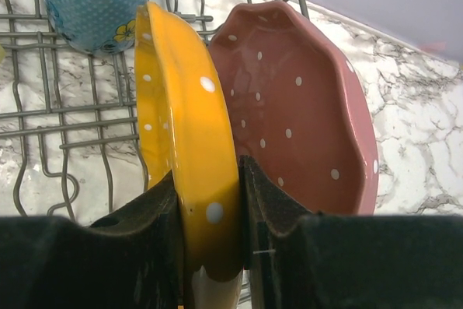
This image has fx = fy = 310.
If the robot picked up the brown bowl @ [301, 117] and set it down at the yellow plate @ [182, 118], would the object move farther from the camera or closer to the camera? closer
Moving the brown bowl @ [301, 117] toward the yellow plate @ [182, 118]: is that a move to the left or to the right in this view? left
